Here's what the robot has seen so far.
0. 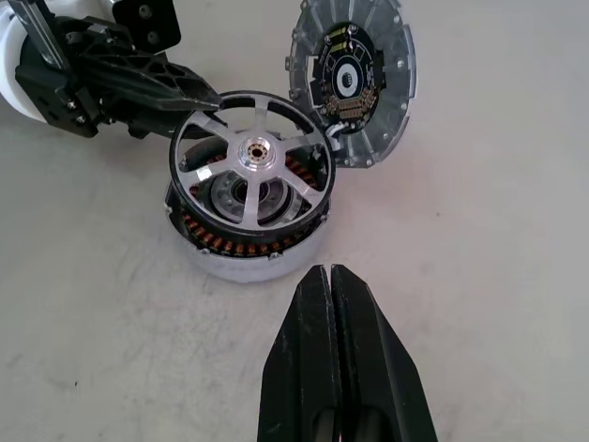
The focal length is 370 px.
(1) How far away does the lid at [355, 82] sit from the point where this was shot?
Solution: Approximately 18.0 centimetres.
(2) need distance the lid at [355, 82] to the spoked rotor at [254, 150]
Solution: Approximately 6.1 centimetres.
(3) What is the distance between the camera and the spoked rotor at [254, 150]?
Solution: Approximately 19.6 centimetres.
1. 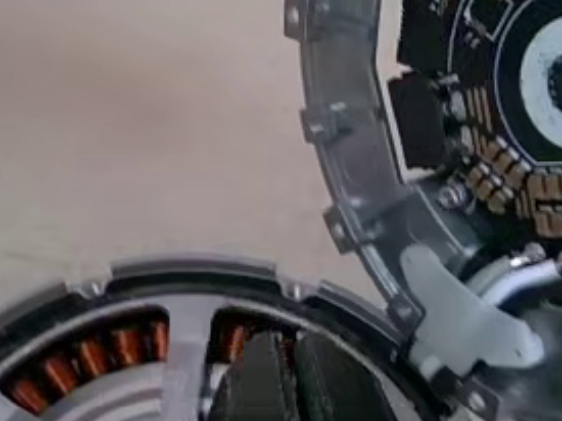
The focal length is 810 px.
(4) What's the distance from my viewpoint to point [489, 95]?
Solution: Approximately 10.4 centimetres.
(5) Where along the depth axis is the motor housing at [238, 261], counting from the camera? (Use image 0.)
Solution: Approximately 18.0 centimetres.
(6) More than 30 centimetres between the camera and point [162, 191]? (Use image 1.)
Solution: Nope.
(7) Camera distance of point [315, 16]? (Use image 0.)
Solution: Approximately 18.4 centimetres.
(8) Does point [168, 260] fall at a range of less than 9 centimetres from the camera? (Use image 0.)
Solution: Nope.
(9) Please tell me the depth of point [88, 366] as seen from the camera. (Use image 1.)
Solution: Approximately 12.1 centimetres.
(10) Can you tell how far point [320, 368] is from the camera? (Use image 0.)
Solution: Approximately 6.5 centimetres.
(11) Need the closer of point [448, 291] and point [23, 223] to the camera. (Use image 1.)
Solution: Point [448, 291].
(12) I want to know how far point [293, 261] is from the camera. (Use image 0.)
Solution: Approximately 19.2 centimetres.
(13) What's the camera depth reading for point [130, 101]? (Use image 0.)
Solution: Approximately 18.6 centimetres.
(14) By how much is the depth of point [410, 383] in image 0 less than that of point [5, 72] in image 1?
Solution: 14.8 centimetres.
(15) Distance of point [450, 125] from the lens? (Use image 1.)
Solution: Approximately 11.0 centimetres.
